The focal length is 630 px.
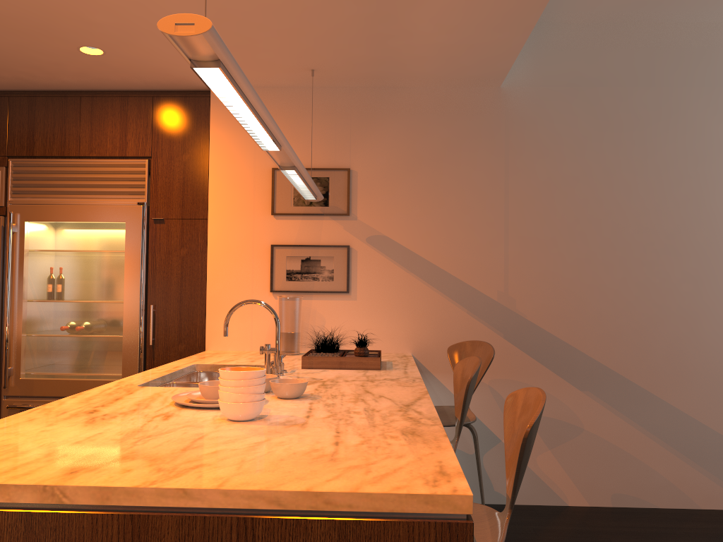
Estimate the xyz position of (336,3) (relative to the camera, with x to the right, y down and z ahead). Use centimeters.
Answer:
(-11, -120, 281)

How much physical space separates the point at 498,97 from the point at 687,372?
2.05m

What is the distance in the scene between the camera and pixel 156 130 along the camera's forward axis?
4.04m

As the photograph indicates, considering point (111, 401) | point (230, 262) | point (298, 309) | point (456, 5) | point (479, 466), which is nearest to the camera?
point (111, 401)

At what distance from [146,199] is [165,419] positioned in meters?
2.50

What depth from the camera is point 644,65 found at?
12.8ft

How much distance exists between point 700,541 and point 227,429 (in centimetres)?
285

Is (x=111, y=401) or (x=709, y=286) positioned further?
(x=709, y=286)

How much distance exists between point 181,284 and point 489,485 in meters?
2.30

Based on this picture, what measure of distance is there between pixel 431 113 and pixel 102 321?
247 centimetres

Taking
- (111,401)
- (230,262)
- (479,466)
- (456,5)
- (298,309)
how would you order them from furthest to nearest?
(230,262) > (298,309) > (479,466) > (456,5) > (111,401)

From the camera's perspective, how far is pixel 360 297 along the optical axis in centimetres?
392

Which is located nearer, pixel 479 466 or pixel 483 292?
pixel 479 466

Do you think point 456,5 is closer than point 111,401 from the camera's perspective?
No

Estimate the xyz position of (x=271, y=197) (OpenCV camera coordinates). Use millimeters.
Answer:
(-567, -464, 3940)

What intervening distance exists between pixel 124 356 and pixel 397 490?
10.5ft

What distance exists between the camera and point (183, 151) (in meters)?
4.03

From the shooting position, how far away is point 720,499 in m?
3.80

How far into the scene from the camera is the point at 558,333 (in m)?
3.87

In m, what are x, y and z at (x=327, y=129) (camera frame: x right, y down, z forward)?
(-0.22, -0.90, 3.96)

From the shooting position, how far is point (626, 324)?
3.85m

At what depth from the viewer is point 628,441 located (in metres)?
3.83

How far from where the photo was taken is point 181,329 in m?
3.99
